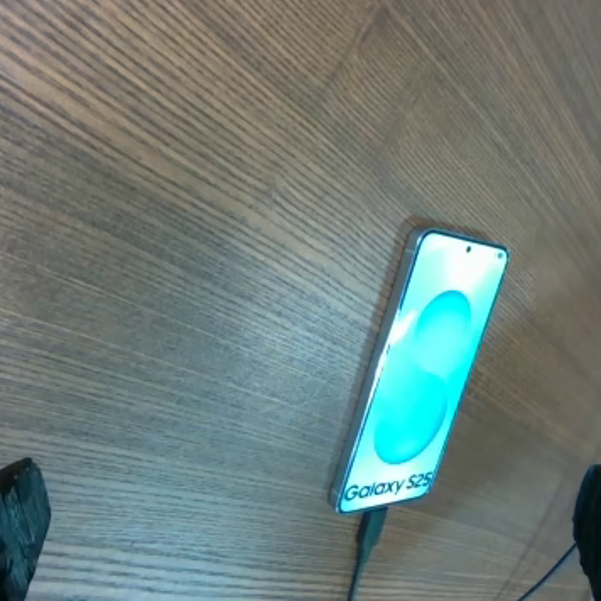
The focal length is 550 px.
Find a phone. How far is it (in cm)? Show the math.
Position in the image: (451, 270)
Opposite edges: (379, 505), (462, 237)
Span in the image = √((462 - 379)² + (505 - 237)²) = 281 px
Actual span ≈ 14.3 cm
Depth = focal length × actual span / span in the image = 550 × 14.3 / 281 = 28.0 cm
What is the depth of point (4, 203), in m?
0.146
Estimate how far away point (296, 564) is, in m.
0.271
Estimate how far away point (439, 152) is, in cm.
23.9
